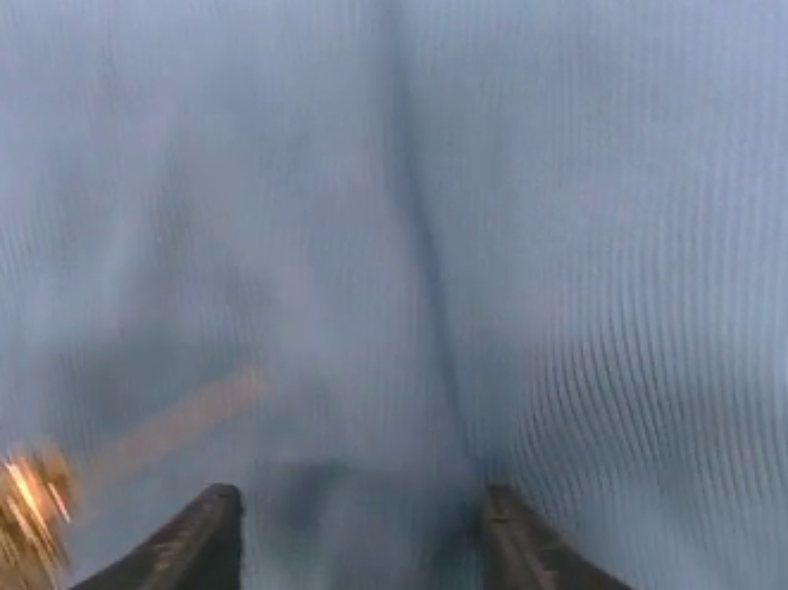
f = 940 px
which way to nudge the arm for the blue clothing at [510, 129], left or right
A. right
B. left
A. right
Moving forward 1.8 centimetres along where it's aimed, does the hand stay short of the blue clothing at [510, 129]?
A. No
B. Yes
B. Yes
